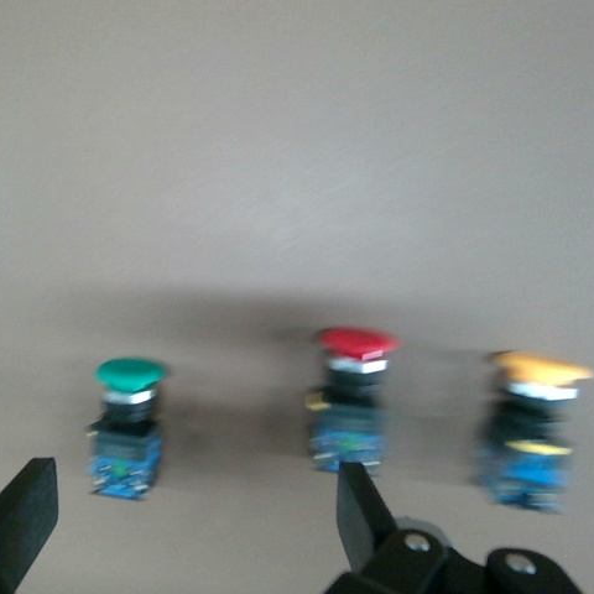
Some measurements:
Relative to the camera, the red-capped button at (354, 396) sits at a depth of 26.8 cm.
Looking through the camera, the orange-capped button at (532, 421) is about 25.6 cm away.
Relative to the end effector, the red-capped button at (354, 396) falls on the right.
